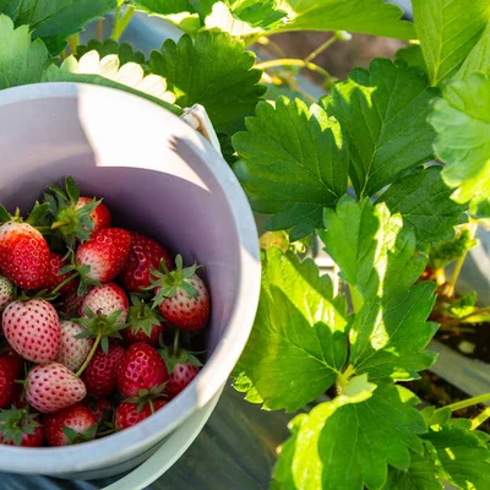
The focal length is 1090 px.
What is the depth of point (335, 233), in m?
0.571
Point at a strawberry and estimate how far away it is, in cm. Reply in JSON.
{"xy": [20, 245], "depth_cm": 58.0}
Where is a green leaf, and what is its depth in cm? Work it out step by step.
Pixel: (381, 289)
Endpoints: (352, 199), (406, 377)
Size in the image = sqrt((406 - 352)^2 + (377 - 199)^2) = 186 px
Physical size: about 9.9 cm
Depth = focal length * physical size / size in the image = 1090 * 9.9 / 186 = 58.0 cm
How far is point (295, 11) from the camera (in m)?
0.656
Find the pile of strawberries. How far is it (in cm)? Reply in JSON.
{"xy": [61, 322], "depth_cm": 60.0}
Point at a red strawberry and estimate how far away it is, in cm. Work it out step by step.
Pixel: (181, 297)
Endpoints: (165, 267), (196, 331)
Size in the image = sqrt((196 - 165)^2 + (331 - 267)^2) = 71 px
Physical size: about 3.8 cm
Depth = focal length * physical size / size in the image = 1090 * 3.8 / 71 = 58.3 cm
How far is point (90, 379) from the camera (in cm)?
59.8
